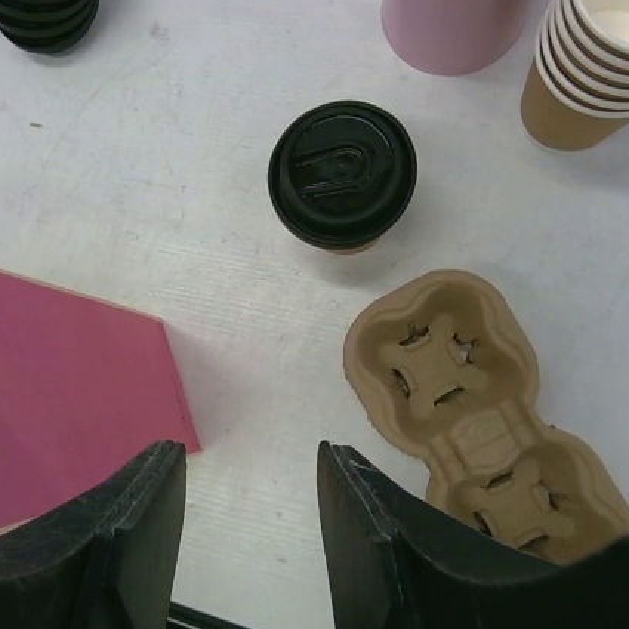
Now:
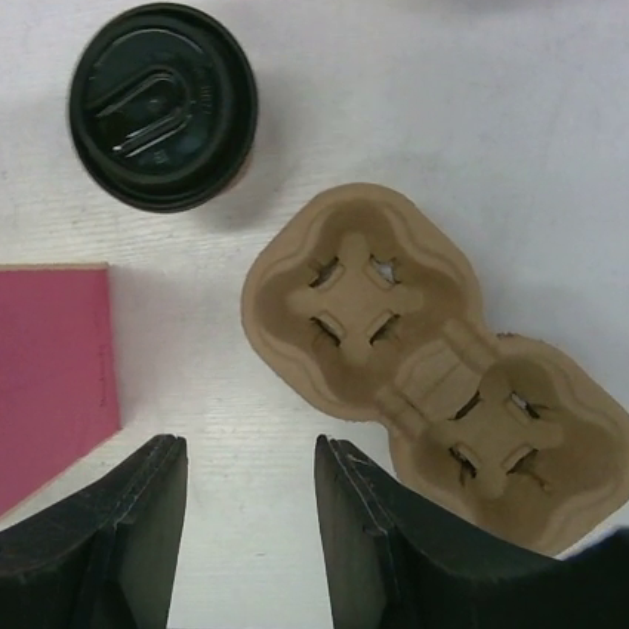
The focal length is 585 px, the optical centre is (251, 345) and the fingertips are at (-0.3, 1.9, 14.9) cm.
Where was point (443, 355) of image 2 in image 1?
[496, 422]
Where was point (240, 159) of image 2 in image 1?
[386, 226]
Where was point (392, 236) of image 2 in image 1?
[481, 319]
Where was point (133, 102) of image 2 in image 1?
[326, 162]
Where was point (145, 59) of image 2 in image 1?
[346, 136]
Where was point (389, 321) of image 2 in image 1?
[454, 391]
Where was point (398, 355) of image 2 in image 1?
[459, 414]
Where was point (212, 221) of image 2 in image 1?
[332, 272]
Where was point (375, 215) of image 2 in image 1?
[472, 299]
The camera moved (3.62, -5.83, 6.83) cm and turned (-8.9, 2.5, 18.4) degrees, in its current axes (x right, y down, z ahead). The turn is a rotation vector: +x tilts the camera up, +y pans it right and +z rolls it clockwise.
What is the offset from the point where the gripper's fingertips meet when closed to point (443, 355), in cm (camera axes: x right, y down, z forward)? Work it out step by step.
Same point in image 1: (496, 422)
Lens distortion: small
With the camera's turn undone = (496, 422) rotated by (8.9, -2.5, -18.4) degrees = (464, 256)
Shift in y = 256 − 355 = -99 px
Pixels from centre = 256 − 345 = -89 px
Depth = (focal length × move down − pixels from centre × move ahead) / shift = (585 × (-5.83) − (-89) × 6.83) / (-99) = (-3410.55 − (-607.87)) / (-99) = -2802.68 / (-99) = 28.3 cm
Right of the camera = (x − centre x) × depth / focal length = (443 − 251) × 28.3 / 585 = 9.3 cm
Down from the camera = (y − centre y) × depth / focal length = (355 − 345) × 28.3 / 585 = 0.5 cm
Offset = (right, down, depth) − fingertips = (9.3, 0.5, 28.3) − (-0.3, 1.9, 14.9) = (9.6, -1.4, 13.4) cm
Between the fingers? no
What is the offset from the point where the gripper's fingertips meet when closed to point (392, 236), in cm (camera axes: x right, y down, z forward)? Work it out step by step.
Same point in image 1: (481, 319)
Lens distortion: small
With the camera's turn undone = (481, 319) rotated by (8.9, -2.5, -18.4) degrees = (424, 160)
Shift in y = 160 − 236 = -76 px
Pixels from centre = 160 − 345 = -185 px
Depth = (focal length × move down − pixels from centre × move ahead) / shift = (585 × (-5.83) − (-185) × 6.83) / (-76) = (-3410.55 − (-1263.55)) / (-76) = -2147 / (-76) = 28.2 cm
Right of the camera = (x − centre x) × depth / focal length = (392 − 251) × 28.2 / 585 = 6.8 cm
Down from the camera = (y − centre y) × depth / focal length = (236 − 345) × 28.2 / 585 = -5.3 cm
Offset = (right, down, depth) − fingertips = (6.8, -5.3, 28.2) − (-0.3, 1.9, 14.9) = (7.1, -7.2, 13.3) cm
Between the fingers? no
